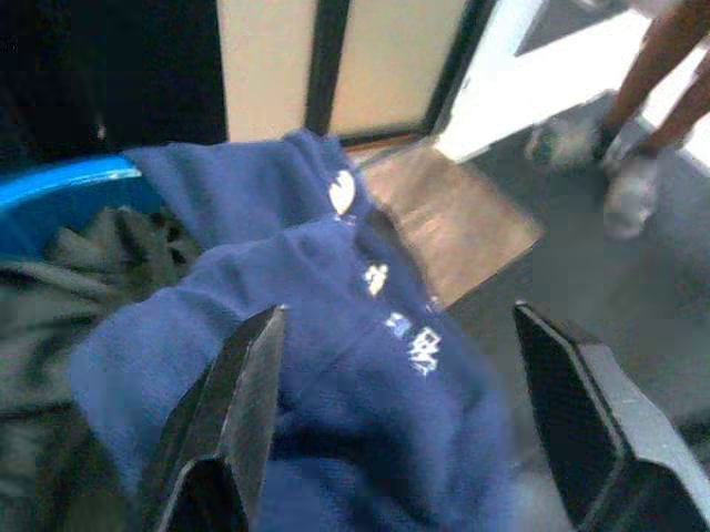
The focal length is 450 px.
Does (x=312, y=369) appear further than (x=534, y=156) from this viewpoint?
No

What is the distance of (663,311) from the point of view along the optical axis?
0.931 m

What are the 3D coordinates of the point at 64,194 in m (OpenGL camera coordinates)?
(-0.169, 0.039, -0.257)

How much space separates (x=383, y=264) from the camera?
9.57 inches

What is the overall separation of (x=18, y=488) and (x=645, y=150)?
4.091ft

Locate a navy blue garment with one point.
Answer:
[333,323]

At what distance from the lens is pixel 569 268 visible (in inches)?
37.37

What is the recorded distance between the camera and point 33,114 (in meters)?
0.253

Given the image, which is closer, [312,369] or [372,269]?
[312,369]

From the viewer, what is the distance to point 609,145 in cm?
109.8

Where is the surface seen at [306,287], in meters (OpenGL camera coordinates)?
(-0.017, -0.009, -0.153)

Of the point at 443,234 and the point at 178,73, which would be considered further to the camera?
the point at 443,234

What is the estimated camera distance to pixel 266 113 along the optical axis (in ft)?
2.663

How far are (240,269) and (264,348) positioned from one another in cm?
5.5

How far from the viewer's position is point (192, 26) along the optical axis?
282mm

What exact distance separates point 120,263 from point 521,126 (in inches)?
44.66

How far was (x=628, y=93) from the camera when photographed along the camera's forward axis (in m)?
1.004
